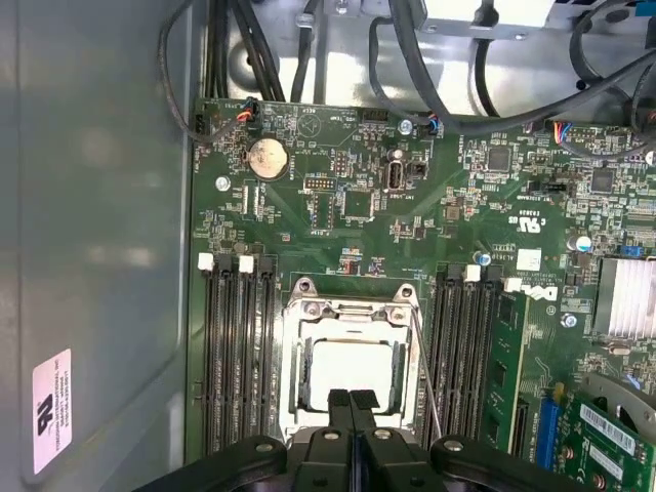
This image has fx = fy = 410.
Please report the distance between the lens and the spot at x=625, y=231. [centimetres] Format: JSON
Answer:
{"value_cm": 22.4}
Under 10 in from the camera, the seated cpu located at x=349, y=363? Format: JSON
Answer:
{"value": true}
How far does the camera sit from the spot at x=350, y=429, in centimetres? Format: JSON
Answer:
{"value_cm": 12.0}
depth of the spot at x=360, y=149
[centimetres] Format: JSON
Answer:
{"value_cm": 21.7}
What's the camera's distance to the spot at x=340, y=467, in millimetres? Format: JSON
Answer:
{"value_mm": 96}
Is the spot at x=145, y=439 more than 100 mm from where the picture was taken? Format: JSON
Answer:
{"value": true}
